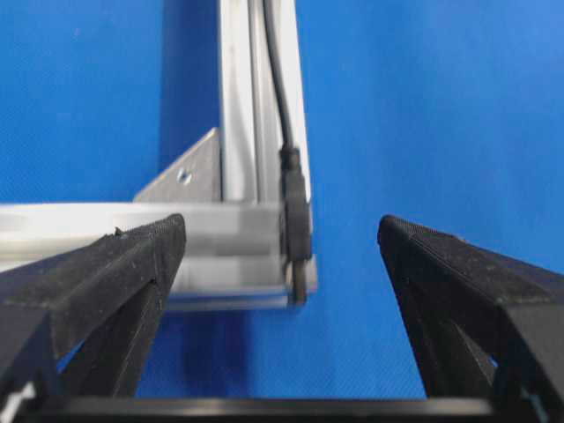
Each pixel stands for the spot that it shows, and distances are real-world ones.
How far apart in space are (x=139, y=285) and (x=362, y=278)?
108mm

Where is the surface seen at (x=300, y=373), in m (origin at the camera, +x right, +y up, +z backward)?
(0.010, -0.057, -0.192)

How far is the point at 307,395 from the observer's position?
0.189 metres

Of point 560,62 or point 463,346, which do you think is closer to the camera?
point 463,346

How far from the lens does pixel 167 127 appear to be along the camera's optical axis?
0.221 meters

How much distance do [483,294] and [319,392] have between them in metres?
0.112

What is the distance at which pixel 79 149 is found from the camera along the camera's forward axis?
0.697 ft

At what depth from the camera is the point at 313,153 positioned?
0.744 feet

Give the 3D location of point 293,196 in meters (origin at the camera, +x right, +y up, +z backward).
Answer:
(0.006, 0.003, -0.171)

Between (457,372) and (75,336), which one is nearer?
(75,336)

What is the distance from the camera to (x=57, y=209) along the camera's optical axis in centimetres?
17.5

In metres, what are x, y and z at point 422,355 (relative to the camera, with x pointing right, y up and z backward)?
(0.035, -0.034, -0.128)

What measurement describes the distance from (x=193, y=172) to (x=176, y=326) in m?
0.053

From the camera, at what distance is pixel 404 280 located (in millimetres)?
140

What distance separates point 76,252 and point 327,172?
0.132 m

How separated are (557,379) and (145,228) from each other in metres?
0.095

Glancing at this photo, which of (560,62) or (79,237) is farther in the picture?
(560,62)

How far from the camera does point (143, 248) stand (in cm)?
12.3

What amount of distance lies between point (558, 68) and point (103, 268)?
0.805ft

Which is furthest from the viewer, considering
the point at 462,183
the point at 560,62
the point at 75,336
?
the point at 560,62

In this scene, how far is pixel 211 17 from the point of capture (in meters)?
0.246

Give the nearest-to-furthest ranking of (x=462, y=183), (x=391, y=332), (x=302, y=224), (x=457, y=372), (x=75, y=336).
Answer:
(x=75, y=336), (x=457, y=372), (x=302, y=224), (x=391, y=332), (x=462, y=183)

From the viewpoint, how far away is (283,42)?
0.703 ft
